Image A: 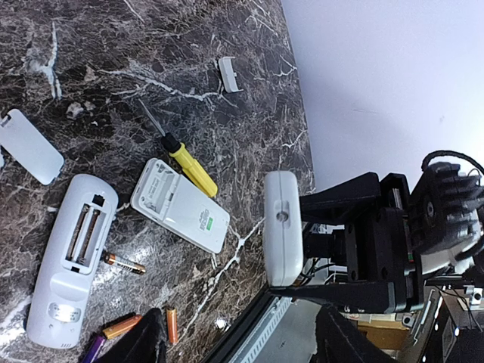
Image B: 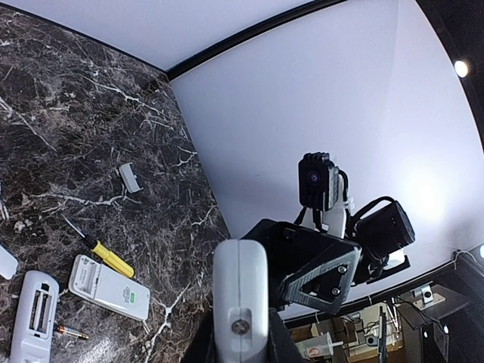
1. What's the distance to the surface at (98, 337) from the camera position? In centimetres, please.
It's about 27 cm away.
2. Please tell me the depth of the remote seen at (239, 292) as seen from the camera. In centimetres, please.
About 7 cm from the camera.
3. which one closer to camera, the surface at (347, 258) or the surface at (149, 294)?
Should be the surface at (347, 258).
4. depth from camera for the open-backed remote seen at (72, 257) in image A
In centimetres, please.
Roughly 16 cm from the viewpoint.
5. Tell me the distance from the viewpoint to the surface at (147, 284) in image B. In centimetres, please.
40 cm, roughly.
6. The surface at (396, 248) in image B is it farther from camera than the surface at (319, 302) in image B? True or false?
True
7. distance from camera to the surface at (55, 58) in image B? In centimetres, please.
I'd estimate 35 cm.
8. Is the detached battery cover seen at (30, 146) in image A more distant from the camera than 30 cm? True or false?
False
